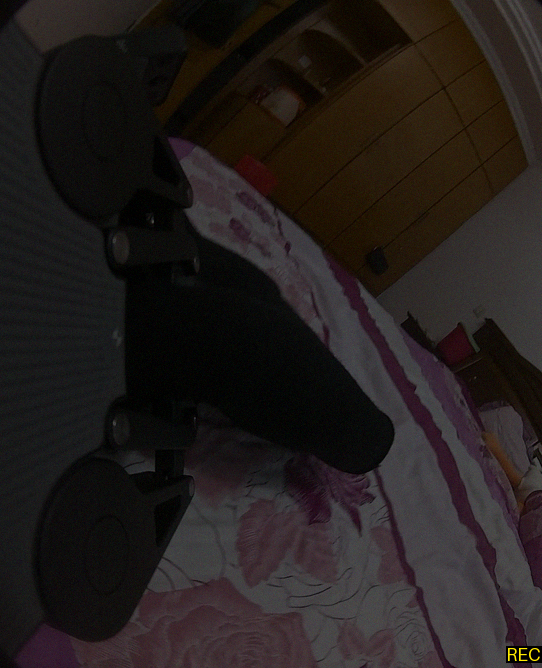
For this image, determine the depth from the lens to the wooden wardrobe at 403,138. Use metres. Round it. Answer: 1.7 meters
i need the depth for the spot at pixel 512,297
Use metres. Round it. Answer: 1.9 meters
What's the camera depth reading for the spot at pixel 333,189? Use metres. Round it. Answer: 2.0 meters
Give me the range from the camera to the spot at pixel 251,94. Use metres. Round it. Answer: 1.7 meters
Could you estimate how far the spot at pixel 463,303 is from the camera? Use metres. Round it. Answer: 2.2 meters
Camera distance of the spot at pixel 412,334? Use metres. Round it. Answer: 2.0 meters
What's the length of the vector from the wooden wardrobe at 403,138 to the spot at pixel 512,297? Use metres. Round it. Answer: 1.4 meters
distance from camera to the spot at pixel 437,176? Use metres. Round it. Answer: 2.0 meters
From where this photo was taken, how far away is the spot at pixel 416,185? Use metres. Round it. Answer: 2.0 meters
